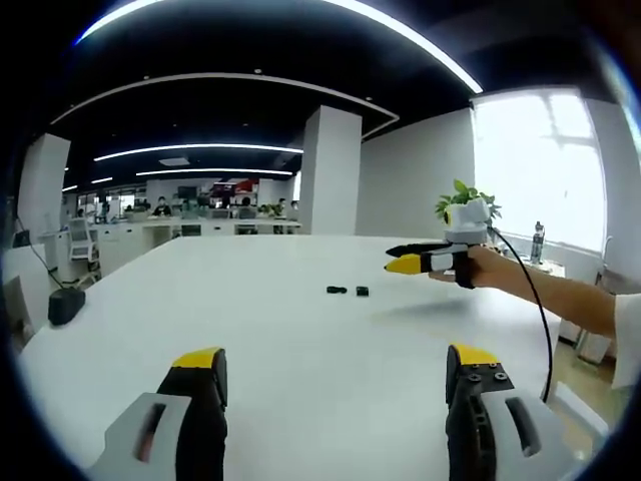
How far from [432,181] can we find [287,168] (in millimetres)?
3861

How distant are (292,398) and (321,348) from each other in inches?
2.73

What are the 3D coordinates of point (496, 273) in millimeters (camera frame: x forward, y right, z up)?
(252, 256, -33)

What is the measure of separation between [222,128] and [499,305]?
4864 millimetres

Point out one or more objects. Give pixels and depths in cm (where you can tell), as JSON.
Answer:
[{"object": "potted plant", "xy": [461, 188], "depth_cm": 93.9}, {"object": "cable", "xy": [543, 317]}, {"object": "bottle", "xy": [538, 243]}]

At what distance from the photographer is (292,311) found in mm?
258

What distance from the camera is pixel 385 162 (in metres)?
3.38

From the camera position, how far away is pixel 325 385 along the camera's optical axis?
14.0 centimetres

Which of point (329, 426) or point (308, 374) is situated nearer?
point (329, 426)

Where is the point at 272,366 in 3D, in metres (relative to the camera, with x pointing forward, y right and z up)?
(0.154, -0.047, -0.095)

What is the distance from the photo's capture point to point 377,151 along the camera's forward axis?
355.5 centimetres

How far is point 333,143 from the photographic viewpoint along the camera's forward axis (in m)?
2.87

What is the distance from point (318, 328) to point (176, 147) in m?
5.57

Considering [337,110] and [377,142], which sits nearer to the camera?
[337,110]

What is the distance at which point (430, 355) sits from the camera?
0.18 meters

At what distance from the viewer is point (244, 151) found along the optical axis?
4.57m

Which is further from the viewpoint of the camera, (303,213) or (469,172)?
(303,213)

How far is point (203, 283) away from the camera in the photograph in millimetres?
301
